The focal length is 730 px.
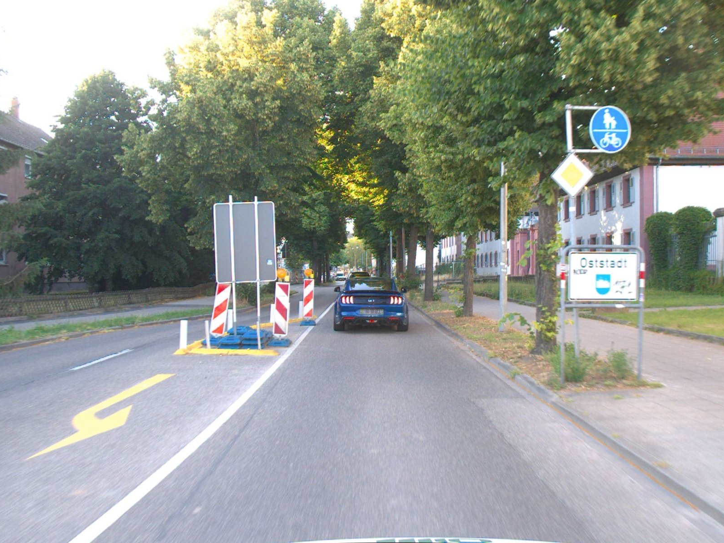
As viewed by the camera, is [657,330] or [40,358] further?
[657,330]

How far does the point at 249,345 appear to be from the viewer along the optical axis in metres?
14.6

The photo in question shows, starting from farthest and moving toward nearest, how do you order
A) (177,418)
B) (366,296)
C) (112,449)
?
(366,296) → (177,418) → (112,449)

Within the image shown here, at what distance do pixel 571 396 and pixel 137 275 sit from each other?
122 feet

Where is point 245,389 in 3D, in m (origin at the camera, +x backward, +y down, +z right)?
(-9.56, 1.46, -1.52)

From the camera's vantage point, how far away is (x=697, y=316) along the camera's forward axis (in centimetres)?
1794

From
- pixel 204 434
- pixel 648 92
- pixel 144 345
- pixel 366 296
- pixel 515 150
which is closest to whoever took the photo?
pixel 204 434

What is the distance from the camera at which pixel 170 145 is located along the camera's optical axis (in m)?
30.8

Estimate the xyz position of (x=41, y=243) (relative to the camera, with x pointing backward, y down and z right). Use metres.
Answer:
(-40.43, -1.47, -17.32)

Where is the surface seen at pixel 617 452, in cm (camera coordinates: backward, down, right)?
(-620, 149, 220)

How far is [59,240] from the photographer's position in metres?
39.7

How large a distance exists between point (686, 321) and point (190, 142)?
2350 centimetres

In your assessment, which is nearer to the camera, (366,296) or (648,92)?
(648,92)

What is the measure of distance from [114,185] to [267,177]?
12.8 meters

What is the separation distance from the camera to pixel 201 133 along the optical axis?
30394 millimetres

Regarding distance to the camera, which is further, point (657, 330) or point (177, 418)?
point (657, 330)

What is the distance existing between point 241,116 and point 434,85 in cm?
2169

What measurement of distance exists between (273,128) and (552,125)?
76.8ft

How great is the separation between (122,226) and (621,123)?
3553 centimetres

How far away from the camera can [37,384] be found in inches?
398

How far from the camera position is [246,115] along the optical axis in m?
30.5

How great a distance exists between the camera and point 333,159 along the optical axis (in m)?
49.5

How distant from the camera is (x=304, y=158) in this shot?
108 ft
